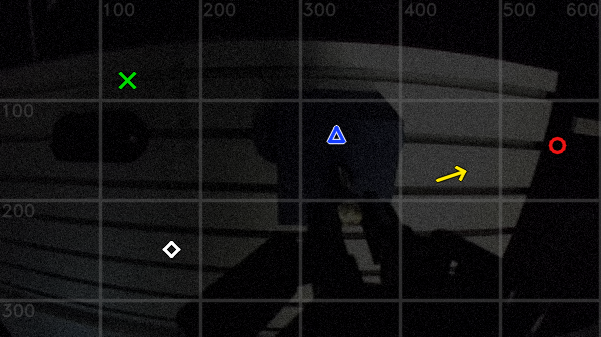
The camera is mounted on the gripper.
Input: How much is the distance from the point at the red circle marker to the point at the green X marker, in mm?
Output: 1761 millimetres
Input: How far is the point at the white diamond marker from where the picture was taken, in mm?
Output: 334 millimetres
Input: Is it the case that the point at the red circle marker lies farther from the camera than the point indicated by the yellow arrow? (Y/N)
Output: Y
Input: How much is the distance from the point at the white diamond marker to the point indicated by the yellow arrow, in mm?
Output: 295 millimetres
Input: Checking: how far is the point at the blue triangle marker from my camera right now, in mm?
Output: 197 millimetres
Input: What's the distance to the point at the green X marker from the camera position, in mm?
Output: 258 millimetres
